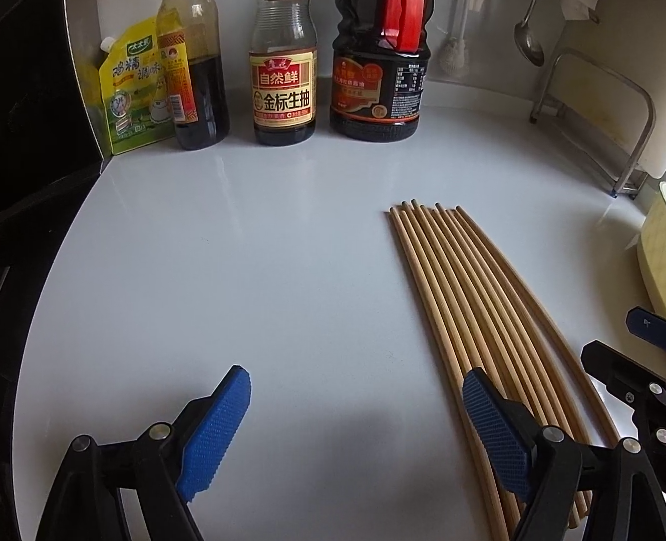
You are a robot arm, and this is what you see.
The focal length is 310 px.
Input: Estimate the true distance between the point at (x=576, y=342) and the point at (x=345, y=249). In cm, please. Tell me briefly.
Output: From the point at (x=576, y=342) to the point at (x=345, y=249) it is 17.5 centimeters.
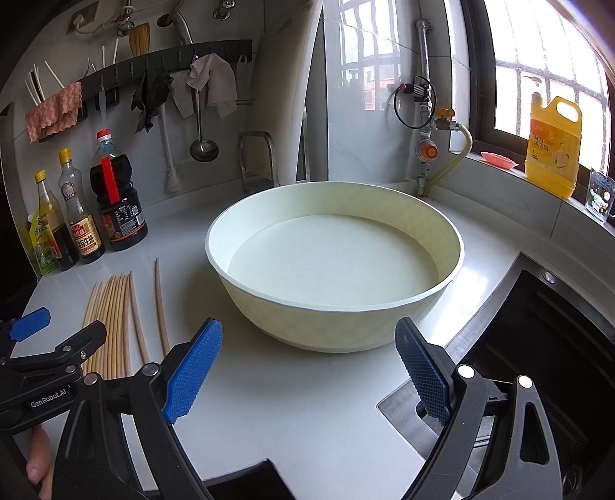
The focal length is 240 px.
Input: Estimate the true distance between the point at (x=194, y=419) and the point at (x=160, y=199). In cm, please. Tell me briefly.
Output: From the point at (x=194, y=419) to the point at (x=160, y=199) it is 54.5 centimeters.
